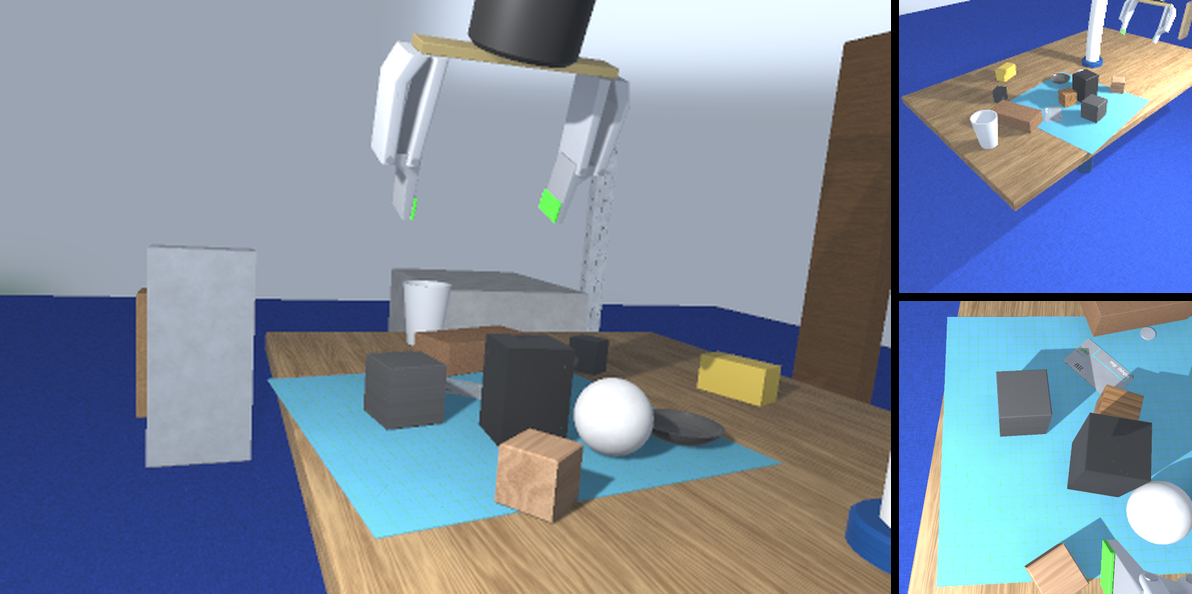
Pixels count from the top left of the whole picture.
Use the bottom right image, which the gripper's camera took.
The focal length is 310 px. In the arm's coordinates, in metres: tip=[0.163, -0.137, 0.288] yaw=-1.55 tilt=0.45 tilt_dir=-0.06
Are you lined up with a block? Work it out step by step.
Block: pixel (1056, 572)
Where the gripper would land: (1003, 555)
Error right in the image ≈ 0.053 m
Error up in the image ≈ -0.014 m
Image right, in the arm's axes = (cos(yaw), sin(yaw)) = (cos(-1.55), sin(-1.55)) = (0.021, -1.000)
Image up, in the arm's axes = (-sin(yaw), cos(yaw)) = (1.000, 0.021)
Move = error right × image right + error up × image up = 0.053 × (0.021, -1.000) + (-0.014) × (1.000, 0.021) = (-0.013, -0.053) m
Goal = tip + move = (0.163, -0.137) + (-0.013, -0.053) = (0.150, -0.190) m
Distance to move = √((-0.013)² + (-0.053)²) = 0.055 m
Lined up (within 0.02 m)? 0.055 ≥ 0.02, so no
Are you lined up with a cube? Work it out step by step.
Cube: pixel (1119, 403)
Where the gripper would land: (1003, 555)
Error right in the image ≈ 0.128 m
Error up in the image ≈ 0.168 m
Image right, in the arm's axes = (cos(yaw), sin(yaw)) = (cos(-1.55), sin(-1.55)) = (0.021, -1.000)
Image up, in the arm's axes = (-sin(yaw), cos(yaw)) = (1.000, 0.021)
Move = error right × image right + error up × image up = 0.128 × (0.021, -1.000) + 0.168 × (1.000, 0.021) = (0.171, -0.124) m
Goal = tip + move = (0.163, -0.137) + (0.171, -0.124) = (0.334, -0.261) m
Distance to move = √(0.171² + (-0.124)²) = 0.211 m
Lined up (within 0.02 m)? 0.211 ≥ 0.02, so no
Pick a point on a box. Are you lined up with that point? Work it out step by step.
Box: pixel (1111, 455)
Where the gripper would land: (1003, 555)
Error right in the image ≈ 0.098 m
Error up in the image ≈ 0.090 m
Image right, in the arm's axes = (cos(yaw), sin(yaw)) = (cos(-1.55), sin(-1.55)) = (0.021, -1.000)
Image up, in the arm's axes = (-sin(yaw), cos(yaw)) = (1.000, 0.021)
Move = error right × image right + error up × image up = 0.098 × (0.021, -1.000) + 0.090 × (1.000, 0.021) = (0.092, -0.096) m
Goal = tip + move = (0.163, -0.137) + (0.092, -0.096) = (0.255, -0.233) m
Distance to move = √(0.092² + (-0.096)²) = 0.133 m
Lined up (within 0.02 m)? 0.133 ≥ 0.02, so no
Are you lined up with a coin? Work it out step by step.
Coin: pixel (1147, 333)
Where the gripper would land: (1003, 555)
Error right in the image ≈ 0.196 m
Error up in the image ≈ 0.305 m
Image right, in the arm's axes = (cos(yaw), sin(yaw)) = (cos(-1.55), sin(-1.55)) = (0.021, -1.000)
Image up, in the arm's axes = (-sin(yaw), cos(yaw)) = (1.000, 0.021)
Move = error right × image right + error up × image up = 0.196 × (0.021, -1.000) + 0.305 × (1.000, 0.021) = (0.309, -0.190) m
Goal = tip + move = (0.163, -0.137) + (0.309, -0.190) = (0.472, -0.327) m
Distance to move = √(0.309² + (-0.190)²) = 0.363 m
Lined up (within 0.02 m)? 0.363 ≥ 0.02, so no
